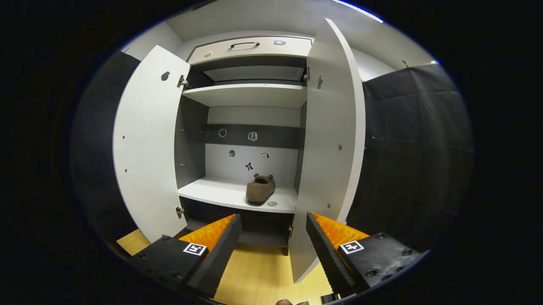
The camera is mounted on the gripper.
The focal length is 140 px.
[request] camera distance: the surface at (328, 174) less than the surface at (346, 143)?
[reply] No
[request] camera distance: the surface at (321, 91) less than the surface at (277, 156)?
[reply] Yes
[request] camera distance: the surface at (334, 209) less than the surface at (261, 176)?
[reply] Yes
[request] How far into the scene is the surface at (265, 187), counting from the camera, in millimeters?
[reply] 473 millimetres or so.
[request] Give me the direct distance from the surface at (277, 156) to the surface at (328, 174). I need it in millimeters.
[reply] They're about 501 millimetres apart.
